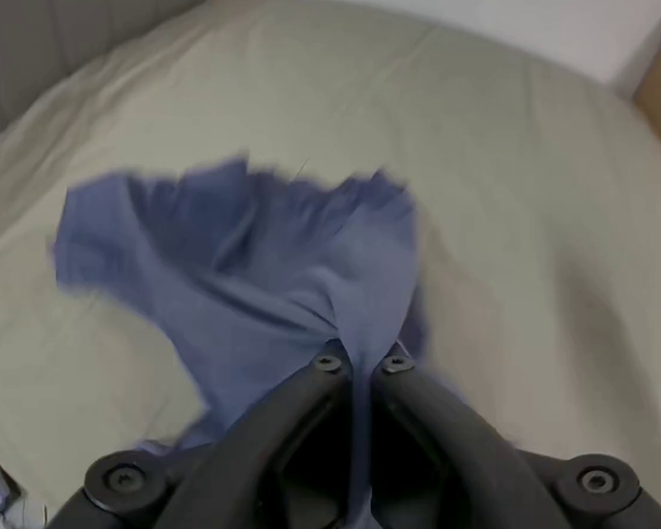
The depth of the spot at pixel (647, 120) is 67 cm.
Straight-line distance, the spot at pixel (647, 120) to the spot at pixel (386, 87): 94 cm.
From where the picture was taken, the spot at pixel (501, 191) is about 40 cm away.
